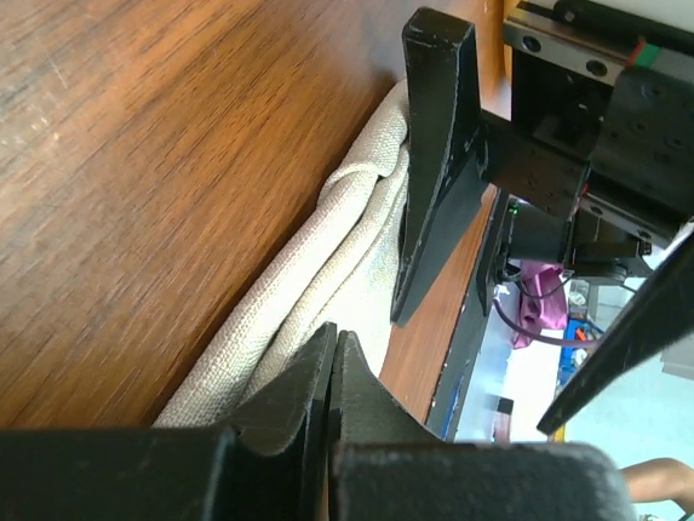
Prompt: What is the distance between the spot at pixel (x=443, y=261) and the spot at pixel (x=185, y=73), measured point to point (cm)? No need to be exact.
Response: I'd say 14cm.

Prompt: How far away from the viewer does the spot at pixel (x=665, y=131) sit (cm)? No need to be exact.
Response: About 12cm from the camera.

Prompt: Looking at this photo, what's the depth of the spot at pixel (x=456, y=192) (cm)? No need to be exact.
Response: Depth: 18cm.

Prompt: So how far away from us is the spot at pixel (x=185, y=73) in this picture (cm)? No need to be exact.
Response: The camera is 9cm from the spot at pixel (x=185, y=73).

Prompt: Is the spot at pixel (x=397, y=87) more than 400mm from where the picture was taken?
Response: No

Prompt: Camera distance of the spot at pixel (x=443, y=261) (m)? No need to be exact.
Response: 0.21m, roughly.

